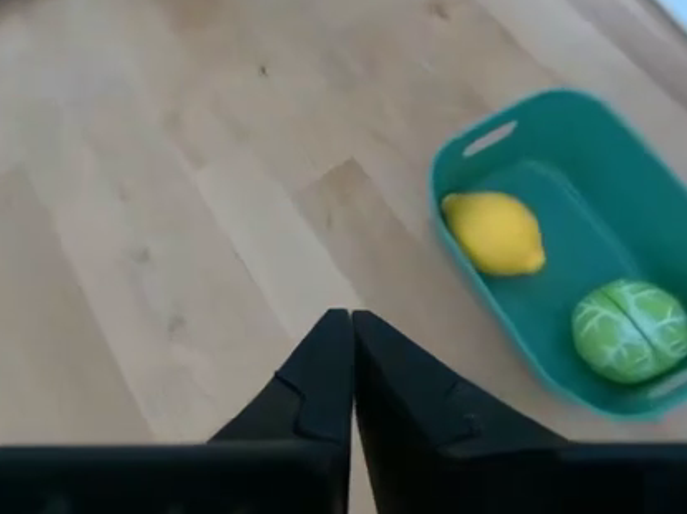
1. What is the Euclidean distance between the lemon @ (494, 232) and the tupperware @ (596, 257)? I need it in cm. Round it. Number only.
8
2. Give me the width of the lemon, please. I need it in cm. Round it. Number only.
4
